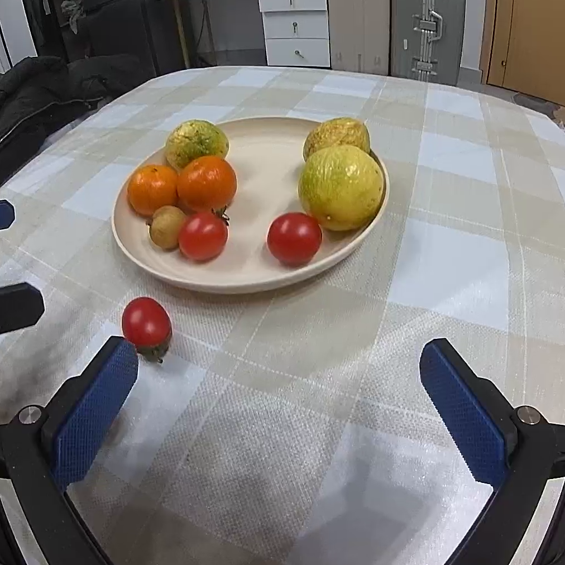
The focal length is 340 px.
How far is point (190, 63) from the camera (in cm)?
197.0
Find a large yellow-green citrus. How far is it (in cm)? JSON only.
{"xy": [345, 129], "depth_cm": 22.6}
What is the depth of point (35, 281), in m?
0.22
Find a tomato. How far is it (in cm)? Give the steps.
Location: (295, 235)
Edges: (270, 226), (318, 250)
Span in the image = sqrt((318 - 270)^2 + (250 - 226)^2) = 54 px
True span ≈ 3.0 cm
Distance = focal length * true span / span in the image = 340 * 3.0 / 54 = 18.9 cm
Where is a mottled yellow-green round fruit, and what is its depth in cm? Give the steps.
Location: (341, 182)
Edges: (341, 144), (341, 230)
Span in the image = 230 - 144 = 86 px
True span ≈ 5.2 cm
Distance = focal length * true span / span in the image = 340 * 5.2 / 86 = 20.6 cm
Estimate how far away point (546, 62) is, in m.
1.35
